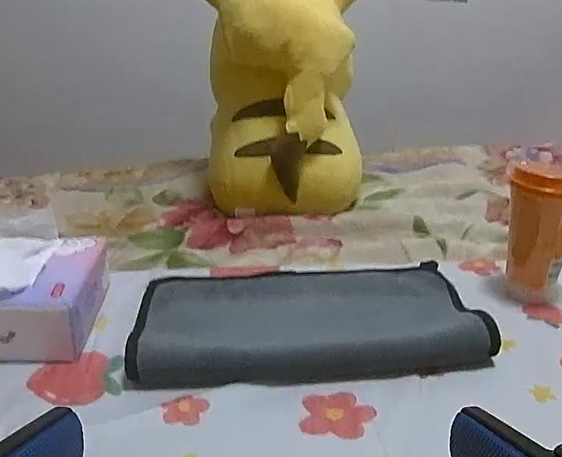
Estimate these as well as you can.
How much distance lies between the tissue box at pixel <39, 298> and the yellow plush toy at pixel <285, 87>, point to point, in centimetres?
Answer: 49.1 centimetres
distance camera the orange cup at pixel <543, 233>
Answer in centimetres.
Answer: 52.1 centimetres
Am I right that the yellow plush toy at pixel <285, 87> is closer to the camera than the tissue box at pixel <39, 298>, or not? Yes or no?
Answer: no
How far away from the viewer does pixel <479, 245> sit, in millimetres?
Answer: 737 millimetres
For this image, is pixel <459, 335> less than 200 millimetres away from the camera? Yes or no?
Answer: no
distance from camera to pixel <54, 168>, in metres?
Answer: 1.789 metres
